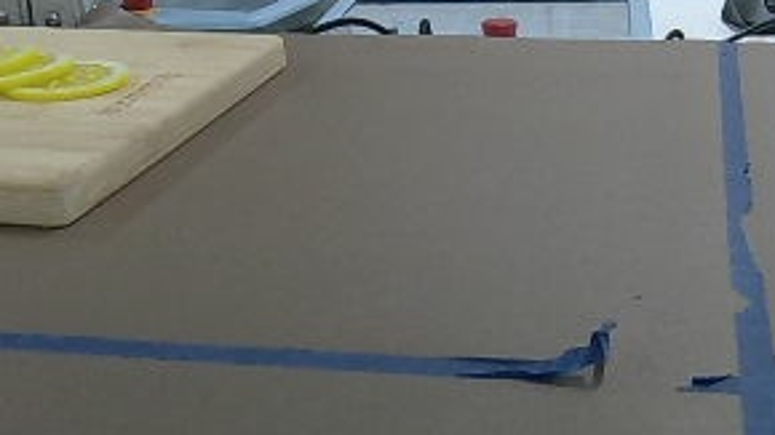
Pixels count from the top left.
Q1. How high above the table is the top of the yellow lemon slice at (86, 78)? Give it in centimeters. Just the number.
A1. 2.1

